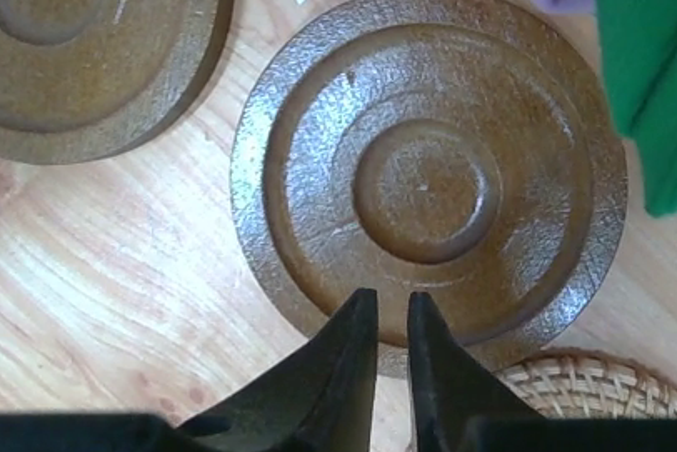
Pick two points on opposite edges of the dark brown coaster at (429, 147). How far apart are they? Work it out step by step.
True span ≈ 11.2 cm
Edge pixels: (232, 192), (624, 165)
Span in pixels = √((624 - 232)² + (192 - 165)²) = 393 px
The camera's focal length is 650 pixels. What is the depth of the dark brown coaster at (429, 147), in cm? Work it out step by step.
Distance from the camera = focal length · true span / span in pixels = 650 · 11.2 / 393 = 18.5 cm
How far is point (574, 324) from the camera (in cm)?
19.2
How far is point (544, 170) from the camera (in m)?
0.18
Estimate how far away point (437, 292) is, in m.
0.19
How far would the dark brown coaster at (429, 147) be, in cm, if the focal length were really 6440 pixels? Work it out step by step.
Distance from the camera = focal length · true span / span in pixels = 6440 · 11.2 / 393 = 183.5 cm
